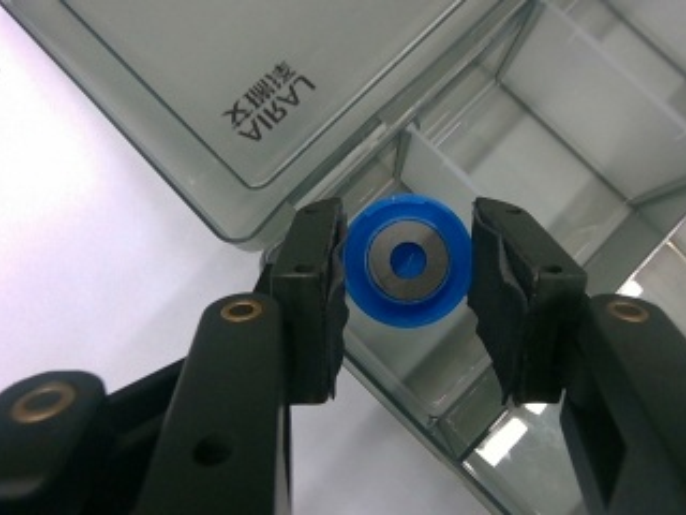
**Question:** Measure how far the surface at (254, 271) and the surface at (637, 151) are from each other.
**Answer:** Roughly 12.1cm in a straight line.

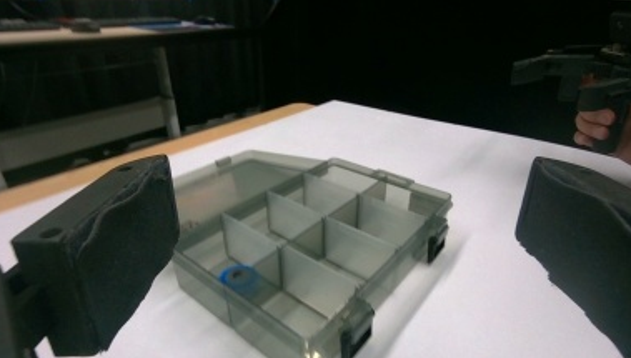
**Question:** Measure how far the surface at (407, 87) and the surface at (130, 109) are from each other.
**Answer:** Roughly 134.3cm in a straight line.

